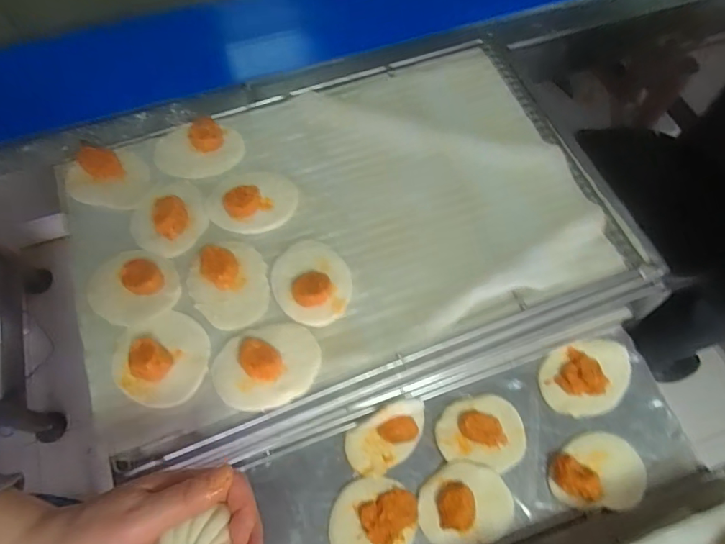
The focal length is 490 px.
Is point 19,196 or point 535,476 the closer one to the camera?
point 535,476

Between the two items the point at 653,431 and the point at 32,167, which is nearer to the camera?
the point at 653,431

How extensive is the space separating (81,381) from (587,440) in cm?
133.2

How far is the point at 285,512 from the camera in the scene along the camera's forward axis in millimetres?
542

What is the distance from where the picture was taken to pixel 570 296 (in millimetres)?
552

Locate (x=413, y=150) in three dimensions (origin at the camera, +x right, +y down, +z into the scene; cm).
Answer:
(6.7, -15.7, 64.2)

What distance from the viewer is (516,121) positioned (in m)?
0.649

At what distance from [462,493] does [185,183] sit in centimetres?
48.2

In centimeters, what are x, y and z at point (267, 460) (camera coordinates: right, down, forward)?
(-10.5, 20.8, 54.6)

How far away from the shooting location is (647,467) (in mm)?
556

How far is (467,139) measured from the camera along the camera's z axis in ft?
2.122

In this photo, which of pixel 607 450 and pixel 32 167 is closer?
pixel 607 450

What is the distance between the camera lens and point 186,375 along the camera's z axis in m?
0.510

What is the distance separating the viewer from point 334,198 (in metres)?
0.605

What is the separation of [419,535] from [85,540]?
360mm

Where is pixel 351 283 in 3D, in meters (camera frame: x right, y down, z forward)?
(-0.012, 0.012, 0.553)

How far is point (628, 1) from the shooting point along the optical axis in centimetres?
80.5

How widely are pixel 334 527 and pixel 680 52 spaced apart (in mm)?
999

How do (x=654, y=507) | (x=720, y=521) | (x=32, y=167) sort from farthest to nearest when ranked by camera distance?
(x=32, y=167), (x=654, y=507), (x=720, y=521)

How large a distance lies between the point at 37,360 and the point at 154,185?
106.0 centimetres

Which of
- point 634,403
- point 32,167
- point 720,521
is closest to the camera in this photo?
point 720,521

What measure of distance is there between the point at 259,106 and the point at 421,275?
331 millimetres

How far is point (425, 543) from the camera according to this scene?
53.4 centimetres
